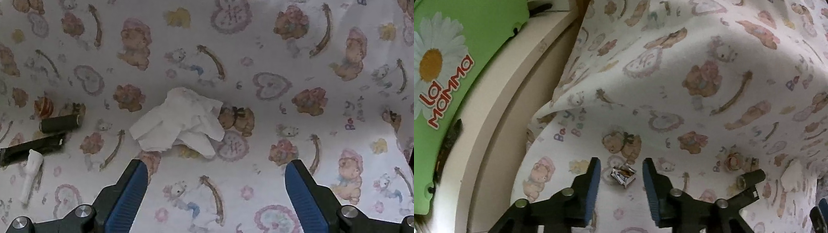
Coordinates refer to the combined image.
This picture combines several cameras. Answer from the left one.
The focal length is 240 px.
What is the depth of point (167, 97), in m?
0.20
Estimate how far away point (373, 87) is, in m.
0.18
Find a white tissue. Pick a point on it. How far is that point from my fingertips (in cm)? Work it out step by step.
Where the fingertips would meet: pixel (219, 166), depth ≈ 12.9 cm
White tissue: pixel (180, 124), depth ≈ 18.9 cm
Ahead = object depth - fingertip depth = 18.9 - 12.9 = 6.0 cm
Right of the fingertips ≈ -3.0 cm
Down from the fingertips ≈ -1.7 cm
Distance = sqrt(ahead^2 + right^2 + down^2) = sqrt(6.0^2 + (-3.0)^2 + (-1.7)^2) = 6.9 cm
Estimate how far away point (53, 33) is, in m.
0.17
